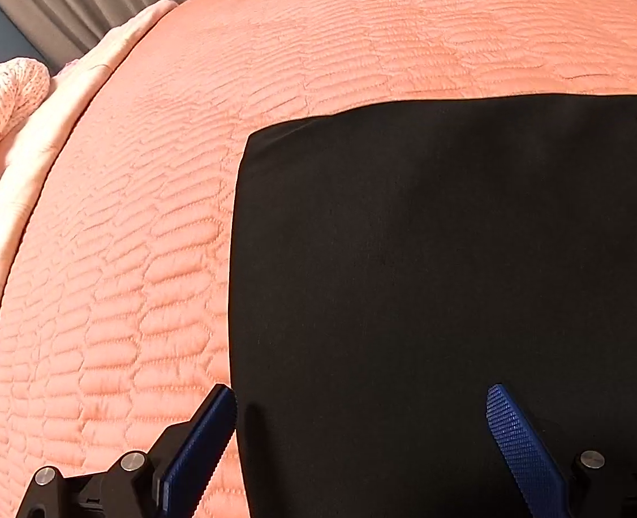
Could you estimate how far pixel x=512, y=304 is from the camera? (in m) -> That's 0.131 metres.
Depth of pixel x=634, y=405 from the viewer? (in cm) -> Roughly 8.9 centimetres.
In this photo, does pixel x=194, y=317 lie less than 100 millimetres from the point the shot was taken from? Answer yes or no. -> no
